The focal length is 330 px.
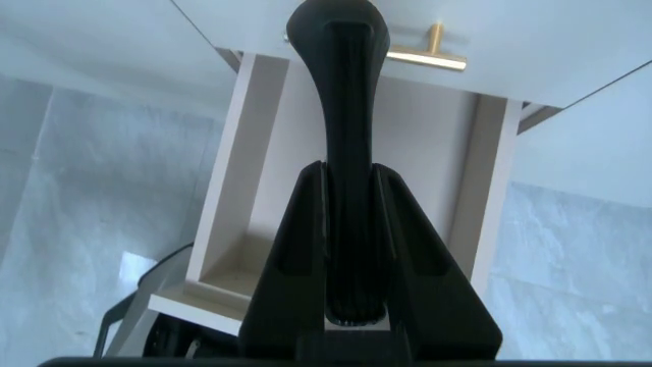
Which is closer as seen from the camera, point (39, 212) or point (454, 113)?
point (454, 113)

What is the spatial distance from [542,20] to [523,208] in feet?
2.414

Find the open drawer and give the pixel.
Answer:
[245,194]

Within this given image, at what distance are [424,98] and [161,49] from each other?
1.354 feet

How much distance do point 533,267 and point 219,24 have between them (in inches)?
36.83

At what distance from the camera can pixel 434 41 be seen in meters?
0.299

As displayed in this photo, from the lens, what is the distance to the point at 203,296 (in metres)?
0.424

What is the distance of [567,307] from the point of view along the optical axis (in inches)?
33.72

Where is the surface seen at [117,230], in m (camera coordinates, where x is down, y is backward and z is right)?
(0.151, -1.058, -0.661)

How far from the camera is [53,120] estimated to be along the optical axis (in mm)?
1093

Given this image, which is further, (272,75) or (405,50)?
(272,75)

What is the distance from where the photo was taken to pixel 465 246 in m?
0.450

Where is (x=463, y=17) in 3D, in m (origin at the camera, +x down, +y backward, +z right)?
(-0.141, -0.279, 0.118)

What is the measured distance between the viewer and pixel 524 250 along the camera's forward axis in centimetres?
87.8

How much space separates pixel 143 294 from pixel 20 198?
2.189 ft

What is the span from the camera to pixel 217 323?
0.385m

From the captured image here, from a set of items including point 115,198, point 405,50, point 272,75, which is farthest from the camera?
point 115,198

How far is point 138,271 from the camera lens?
103.9 centimetres
